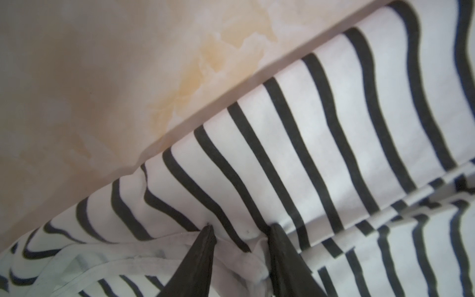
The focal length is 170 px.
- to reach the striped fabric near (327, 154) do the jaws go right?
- yes
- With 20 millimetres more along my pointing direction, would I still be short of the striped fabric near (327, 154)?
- no
